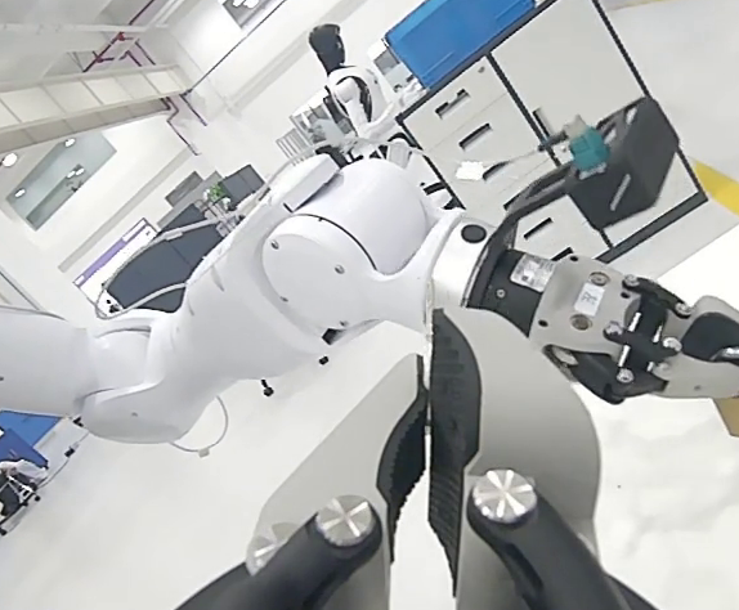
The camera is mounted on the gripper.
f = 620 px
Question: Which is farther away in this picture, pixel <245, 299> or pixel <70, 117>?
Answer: pixel <70, 117>

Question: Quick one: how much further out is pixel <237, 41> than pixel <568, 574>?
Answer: 5809 mm

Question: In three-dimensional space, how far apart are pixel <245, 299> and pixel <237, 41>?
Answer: 6057 mm

